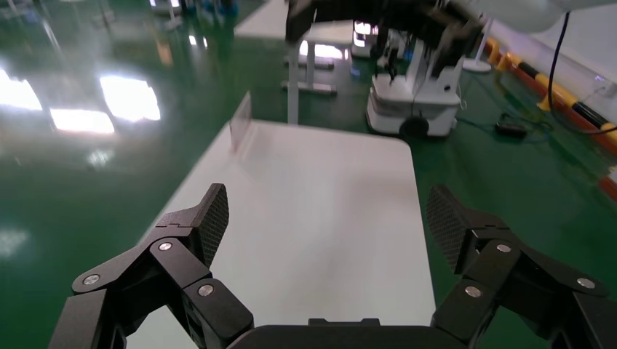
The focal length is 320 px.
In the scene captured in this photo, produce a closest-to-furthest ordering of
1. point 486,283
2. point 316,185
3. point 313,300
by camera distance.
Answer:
point 486,283 → point 313,300 → point 316,185

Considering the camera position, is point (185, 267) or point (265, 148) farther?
point (265, 148)

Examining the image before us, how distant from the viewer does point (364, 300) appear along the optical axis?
1.864 feet

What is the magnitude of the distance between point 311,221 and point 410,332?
62.5 centimetres

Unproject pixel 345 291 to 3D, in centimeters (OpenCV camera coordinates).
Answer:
(6.6, 20.7, 57.6)

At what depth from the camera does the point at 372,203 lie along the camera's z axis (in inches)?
30.22

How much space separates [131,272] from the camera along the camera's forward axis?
100 millimetres

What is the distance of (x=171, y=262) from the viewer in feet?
0.324

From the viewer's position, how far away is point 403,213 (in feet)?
2.500

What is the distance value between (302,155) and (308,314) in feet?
1.446

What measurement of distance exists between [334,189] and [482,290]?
0.701m

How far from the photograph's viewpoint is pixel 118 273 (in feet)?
0.315

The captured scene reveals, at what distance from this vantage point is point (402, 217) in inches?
29.66

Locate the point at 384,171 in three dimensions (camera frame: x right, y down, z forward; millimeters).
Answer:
(208, -18, 873)

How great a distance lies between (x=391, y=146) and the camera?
0.978 meters

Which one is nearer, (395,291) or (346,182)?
(395,291)

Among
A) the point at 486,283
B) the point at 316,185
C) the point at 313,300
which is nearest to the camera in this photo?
the point at 486,283

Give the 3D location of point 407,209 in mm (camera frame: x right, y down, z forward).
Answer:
(239, 77, 774)

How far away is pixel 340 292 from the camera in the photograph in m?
0.573

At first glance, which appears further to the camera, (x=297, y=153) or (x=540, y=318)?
(x=297, y=153)

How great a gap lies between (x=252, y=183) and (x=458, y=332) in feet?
2.293

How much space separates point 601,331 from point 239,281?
0.540m

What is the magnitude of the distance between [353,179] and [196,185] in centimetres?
39.0
